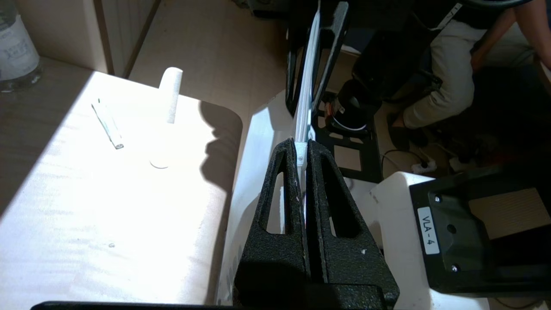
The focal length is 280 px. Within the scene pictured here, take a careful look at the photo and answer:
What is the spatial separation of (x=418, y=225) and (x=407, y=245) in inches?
0.84

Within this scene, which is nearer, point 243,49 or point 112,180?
point 112,180

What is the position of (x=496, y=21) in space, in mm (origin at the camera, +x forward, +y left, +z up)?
(1261, -1004, 632)

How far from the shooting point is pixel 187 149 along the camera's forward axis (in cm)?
35.6

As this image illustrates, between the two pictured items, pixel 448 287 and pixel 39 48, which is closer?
pixel 448 287

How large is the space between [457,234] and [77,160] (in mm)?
379

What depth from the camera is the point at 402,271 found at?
249 mm

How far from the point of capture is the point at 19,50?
0.292m

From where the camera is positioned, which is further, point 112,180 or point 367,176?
point 367,176

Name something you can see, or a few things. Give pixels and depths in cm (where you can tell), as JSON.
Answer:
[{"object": "white slider", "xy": [301, 151]}, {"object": "small white stick", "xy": [107, 125], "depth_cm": 32.7}]

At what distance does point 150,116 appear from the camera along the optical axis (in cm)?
36.0

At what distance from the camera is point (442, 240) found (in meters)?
0.226

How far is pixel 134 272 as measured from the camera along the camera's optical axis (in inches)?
10.69

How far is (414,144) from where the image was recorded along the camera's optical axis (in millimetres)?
1654

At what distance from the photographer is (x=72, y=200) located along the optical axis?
0.284m

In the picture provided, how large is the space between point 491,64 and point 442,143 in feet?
1.685

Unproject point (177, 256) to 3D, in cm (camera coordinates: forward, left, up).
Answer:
(29.1, 10.3, -10.0)

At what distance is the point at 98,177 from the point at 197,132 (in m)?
0.125
